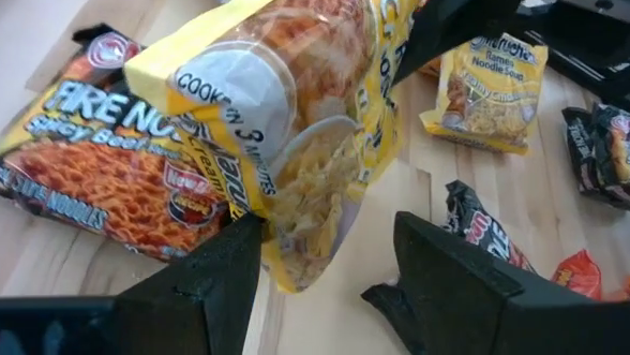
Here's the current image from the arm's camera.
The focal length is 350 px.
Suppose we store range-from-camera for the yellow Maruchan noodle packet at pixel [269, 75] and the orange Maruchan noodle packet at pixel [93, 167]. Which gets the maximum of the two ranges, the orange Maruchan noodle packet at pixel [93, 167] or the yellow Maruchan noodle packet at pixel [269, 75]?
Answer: the orange Maruchan noodle packet
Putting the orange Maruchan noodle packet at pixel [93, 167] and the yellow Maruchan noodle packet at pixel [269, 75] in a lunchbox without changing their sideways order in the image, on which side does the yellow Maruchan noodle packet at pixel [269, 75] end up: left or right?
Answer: right
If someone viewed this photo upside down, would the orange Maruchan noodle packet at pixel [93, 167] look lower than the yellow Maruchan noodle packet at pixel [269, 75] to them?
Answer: no
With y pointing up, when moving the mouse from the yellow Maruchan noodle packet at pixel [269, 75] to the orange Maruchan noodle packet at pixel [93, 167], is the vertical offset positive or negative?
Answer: negative
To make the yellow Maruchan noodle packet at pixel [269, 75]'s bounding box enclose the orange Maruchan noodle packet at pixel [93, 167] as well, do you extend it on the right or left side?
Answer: left
